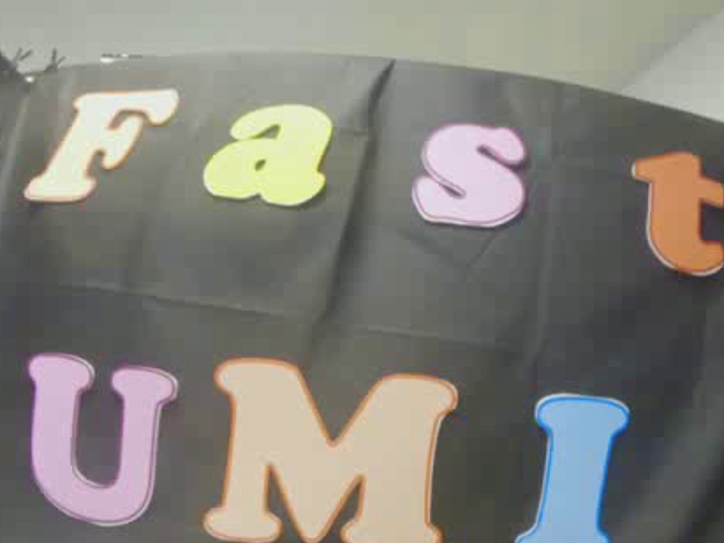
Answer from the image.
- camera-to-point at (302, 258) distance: 916 millimeters
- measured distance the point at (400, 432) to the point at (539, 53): 2156 millimeters
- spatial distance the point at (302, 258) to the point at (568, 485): 597 millimeters
